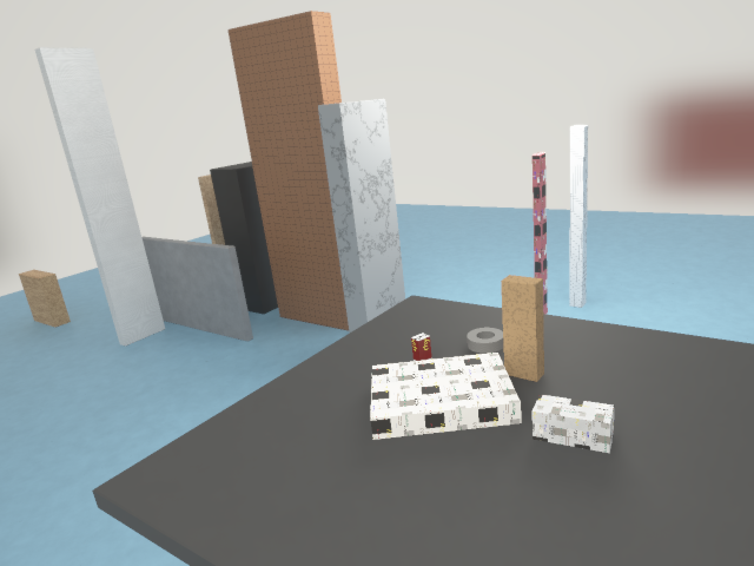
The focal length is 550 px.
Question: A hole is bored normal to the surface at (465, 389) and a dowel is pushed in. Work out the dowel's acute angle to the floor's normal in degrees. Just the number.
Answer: 0

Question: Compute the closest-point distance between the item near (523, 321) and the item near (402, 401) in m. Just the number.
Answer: 0.007

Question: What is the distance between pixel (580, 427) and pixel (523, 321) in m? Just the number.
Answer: 0.191

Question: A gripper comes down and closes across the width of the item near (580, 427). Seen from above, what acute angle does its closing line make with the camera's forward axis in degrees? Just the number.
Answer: 29

